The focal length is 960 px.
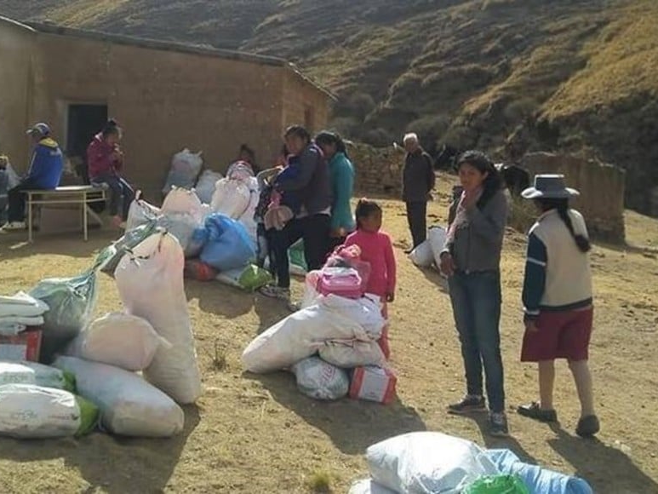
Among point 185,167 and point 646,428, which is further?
point 185,167

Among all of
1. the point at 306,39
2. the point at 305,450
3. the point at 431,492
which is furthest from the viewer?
the point at 306,39

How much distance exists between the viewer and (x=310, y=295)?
682cm

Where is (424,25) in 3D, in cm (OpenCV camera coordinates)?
(581, -1346, 5866)

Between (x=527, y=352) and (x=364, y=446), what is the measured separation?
52.3 inches

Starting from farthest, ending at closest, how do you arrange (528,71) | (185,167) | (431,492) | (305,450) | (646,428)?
(528,71)
(185,167)
(646,428)
(305,450)
(431,492)

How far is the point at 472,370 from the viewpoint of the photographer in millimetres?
6300

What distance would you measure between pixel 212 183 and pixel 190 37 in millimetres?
46737

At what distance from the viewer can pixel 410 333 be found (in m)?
8.72

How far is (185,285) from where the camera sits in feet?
28.0

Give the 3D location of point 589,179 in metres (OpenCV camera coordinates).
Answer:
(5.56, -1.44, 20.54)

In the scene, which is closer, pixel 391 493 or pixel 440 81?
pixel 391 493

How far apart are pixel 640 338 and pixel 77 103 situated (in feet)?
32.0

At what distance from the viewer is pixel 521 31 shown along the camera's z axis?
52887 millimetres

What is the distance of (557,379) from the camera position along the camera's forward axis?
25.7 ft

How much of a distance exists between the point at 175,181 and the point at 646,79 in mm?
29262

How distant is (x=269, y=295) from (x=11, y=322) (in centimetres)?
350

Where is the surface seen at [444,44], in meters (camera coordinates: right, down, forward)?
(6.49, -11.34, 54.00)

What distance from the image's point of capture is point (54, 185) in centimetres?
1134

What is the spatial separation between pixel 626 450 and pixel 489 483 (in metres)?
2.64

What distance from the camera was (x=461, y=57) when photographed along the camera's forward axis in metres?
51.9

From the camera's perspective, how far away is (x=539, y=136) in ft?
131
